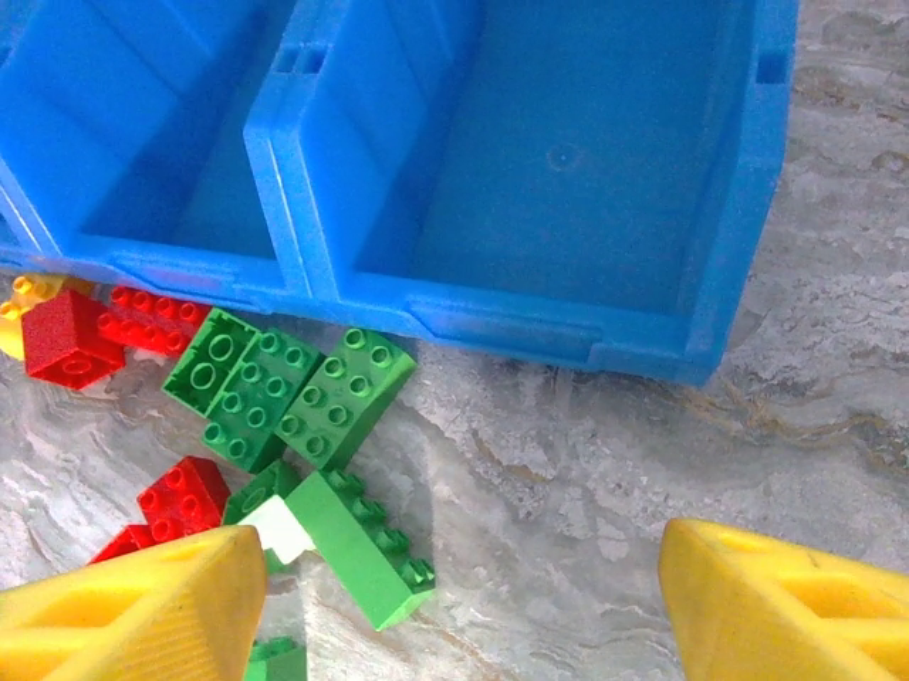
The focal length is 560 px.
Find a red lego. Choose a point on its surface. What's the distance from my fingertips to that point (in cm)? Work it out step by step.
Where the fingertips would meet: pixel (462, 550), depth ~ 9.3 cm
Red lego: pixel (67, 353), depth ~ 27.7 cm
Ahead = object depth - fingertip depth = 27.7 - 9.3 = 18.4 cm
Right of the fingertips ~ -19.7 cm
Down from the fingertips ~ -2.9 cm
Total distance = sqrt(ahead**2 + right**2 + down**2) = sqrt(18.4**2 + (-19.7)**2 + (-2.9)**2) = 27.1 cm
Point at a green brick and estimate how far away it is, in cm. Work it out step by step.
Position in the image: (327, 424)
Edge pixels: (303, 456), (386, 341)
Size in pixels = sqrt((386 - 303)**2 + (456 - 341)**2) = 142 px
Physical size ~ 6.1 cm
Distance from the camera = focal length * physical size / size in pixels = 560 * 6.1 / 142 = 24.1 cm
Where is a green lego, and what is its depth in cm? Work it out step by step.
Position in the image: (273, 369)
Edge pixels: (230, 462), (292, 338)
Size in pixels = sqrt((292 - 230)**2 + (462 - 338)**2) = 139 px
Physical size ~ 6.3 cm
Distance from the camera = focal length * physical size / size in pixels = 560 * 6.3 / 139 = 25.4 cm
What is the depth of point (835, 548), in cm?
20.2
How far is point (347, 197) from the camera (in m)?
0.210
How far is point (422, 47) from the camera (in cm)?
24.7
